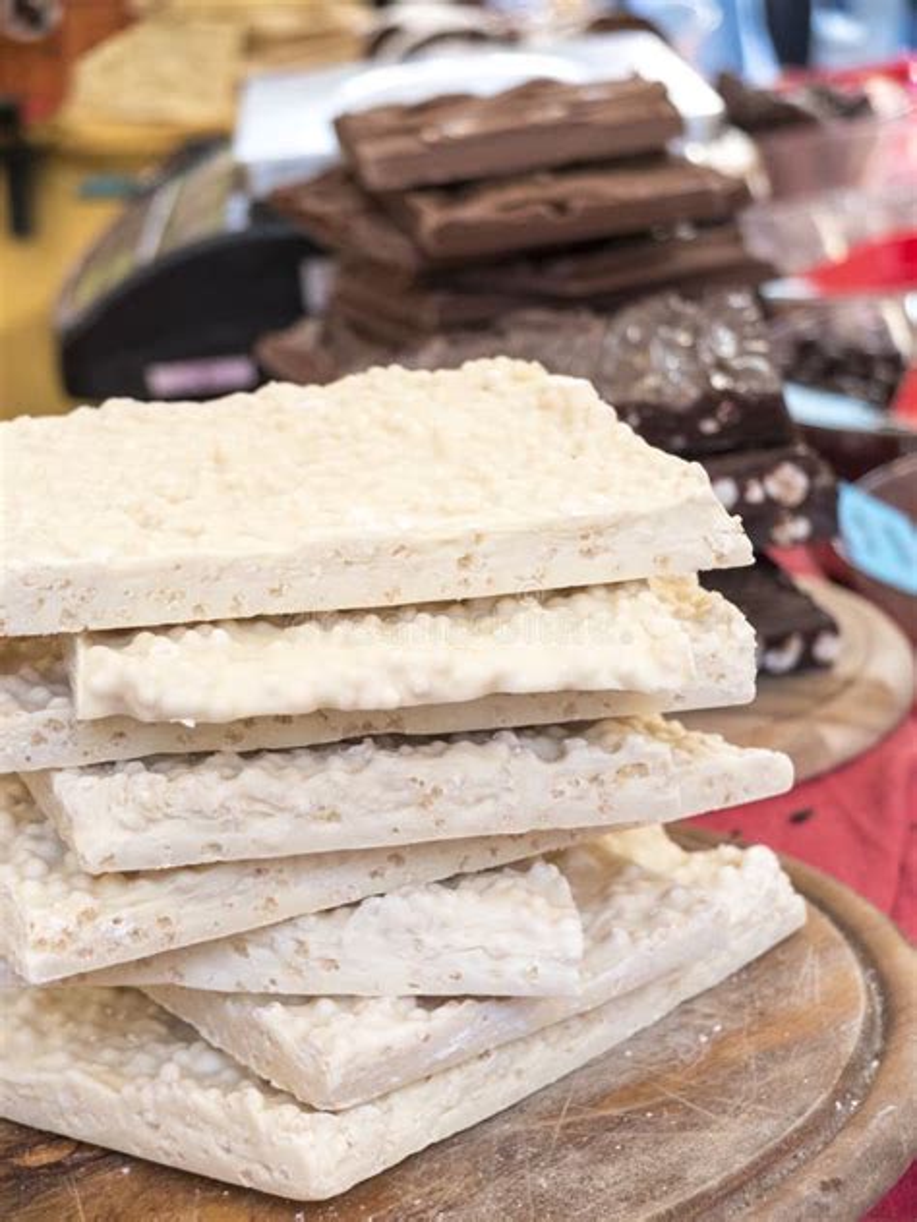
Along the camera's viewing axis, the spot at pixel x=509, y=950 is 74 centimetres out.
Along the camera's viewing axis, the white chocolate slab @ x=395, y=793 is 73 centimetres out.
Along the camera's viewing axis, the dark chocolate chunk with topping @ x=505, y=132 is 117 centimetres out.
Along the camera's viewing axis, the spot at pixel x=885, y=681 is 104 centimetres out.
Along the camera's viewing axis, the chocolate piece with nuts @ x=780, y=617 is 105 centimetres out.
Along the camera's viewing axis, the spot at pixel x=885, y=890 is 90 centimetres out.
